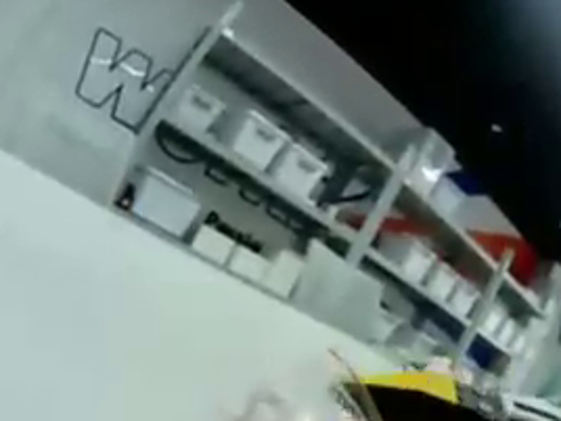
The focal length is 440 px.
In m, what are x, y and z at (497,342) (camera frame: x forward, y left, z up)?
(4.677, -2.576, -1.525)

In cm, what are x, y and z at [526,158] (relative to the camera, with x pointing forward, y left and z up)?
(396.5, -242.8, 60.4)

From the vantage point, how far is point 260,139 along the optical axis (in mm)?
2963

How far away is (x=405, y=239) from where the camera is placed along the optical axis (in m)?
3.989

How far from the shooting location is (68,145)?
2.883 m

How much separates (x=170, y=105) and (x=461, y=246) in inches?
120.99

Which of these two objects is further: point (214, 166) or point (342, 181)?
point (342, 181)

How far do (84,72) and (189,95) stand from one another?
84.8cm

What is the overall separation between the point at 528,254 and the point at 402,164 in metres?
2.850

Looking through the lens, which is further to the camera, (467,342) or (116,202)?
(467,342)

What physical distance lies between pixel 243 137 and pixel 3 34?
75.88 inches

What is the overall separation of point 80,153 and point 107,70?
2.088 feet

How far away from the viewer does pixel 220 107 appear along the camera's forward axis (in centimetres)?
297.2

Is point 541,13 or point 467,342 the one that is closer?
point 541,13

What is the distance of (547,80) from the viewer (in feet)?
9.710

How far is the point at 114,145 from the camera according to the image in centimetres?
306.5

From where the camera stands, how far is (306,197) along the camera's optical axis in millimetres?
3217

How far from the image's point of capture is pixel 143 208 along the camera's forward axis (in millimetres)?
2961

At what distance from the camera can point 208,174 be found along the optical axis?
3341mm

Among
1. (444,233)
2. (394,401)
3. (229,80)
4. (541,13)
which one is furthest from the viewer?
(444,233)

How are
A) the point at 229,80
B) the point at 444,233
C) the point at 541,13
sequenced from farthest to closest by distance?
the point at 444,233, the point at 229,80, the point at 541,13

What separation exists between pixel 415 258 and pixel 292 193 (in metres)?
1.544

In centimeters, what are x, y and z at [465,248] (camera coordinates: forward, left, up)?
(416.8, -184.6, -34.4)
